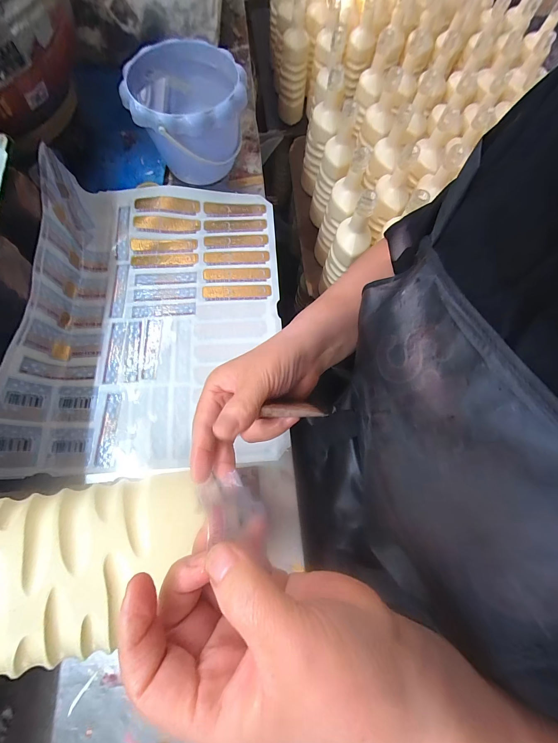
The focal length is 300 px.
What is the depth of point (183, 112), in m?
0.37
